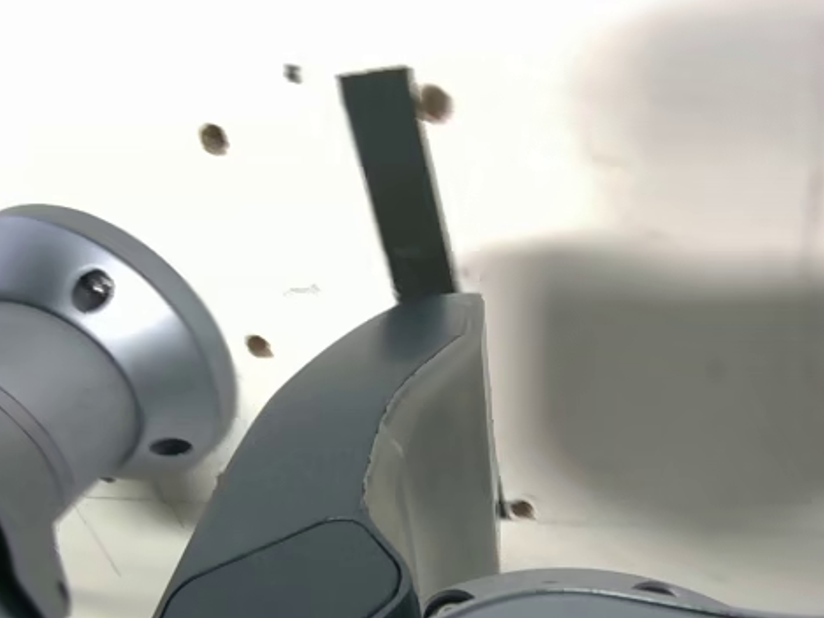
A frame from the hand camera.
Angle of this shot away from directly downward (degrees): 34 deg
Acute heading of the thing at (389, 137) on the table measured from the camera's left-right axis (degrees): 76 deg
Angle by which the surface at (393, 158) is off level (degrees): 0 deg
